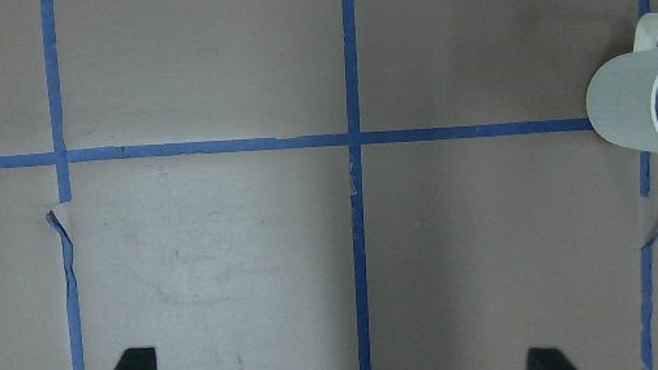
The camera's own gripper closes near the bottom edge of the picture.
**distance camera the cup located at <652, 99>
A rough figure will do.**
about 40 centimetres

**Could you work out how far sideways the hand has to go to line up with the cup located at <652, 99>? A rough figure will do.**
right: 23 centimetres

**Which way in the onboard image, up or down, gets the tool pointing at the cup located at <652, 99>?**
up

